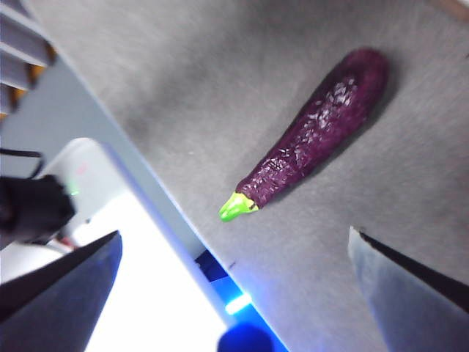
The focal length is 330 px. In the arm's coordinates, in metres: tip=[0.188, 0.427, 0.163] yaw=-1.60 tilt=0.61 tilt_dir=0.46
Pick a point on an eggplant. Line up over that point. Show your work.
Eggplant: at (316, 128)
Where the gripper would land: (294, 234)
Error right in the image ~ 0.023 m
Error up in the image ~ 0.078 m
Image right, in the arm's axes = (cos(yaw), sin(yaw)) = (cos(-1.60), sin(-1.60)) = (-0.029, -1.000)
Image up, in the arm's axes = (-sin(yaw), cos(yaw)) = (1.000, -0.029)
Move = error right * image right + error up * image up = 0.023 * (-0.029, -1.000) + 0.078 * (1.000, -0.029) = (0.077, -0.025) m
Target = tip + move = (0.188, 0.427) + (0.077, -0.025) = (0.265, 0.402) m
Distance to move = sqrt(0.077**2 + (-0.025)**2) = 0.081 m
Lined up to begin with (within 0.02 m)? 0.081 >= 0.02, so no
